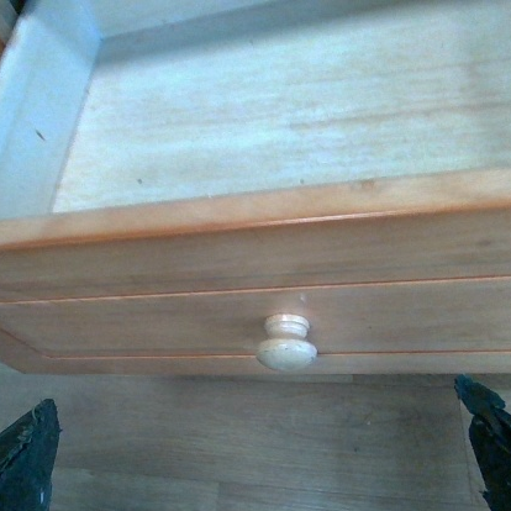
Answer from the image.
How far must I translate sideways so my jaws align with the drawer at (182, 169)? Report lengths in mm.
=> 30 millimeters left, more or less.
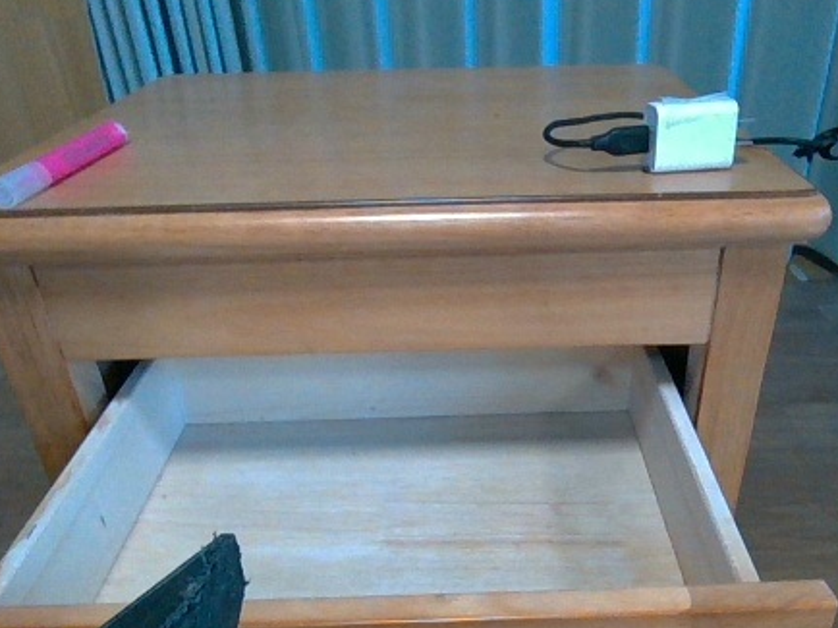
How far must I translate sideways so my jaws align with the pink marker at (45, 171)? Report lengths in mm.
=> 248 millimeters left, more or less.
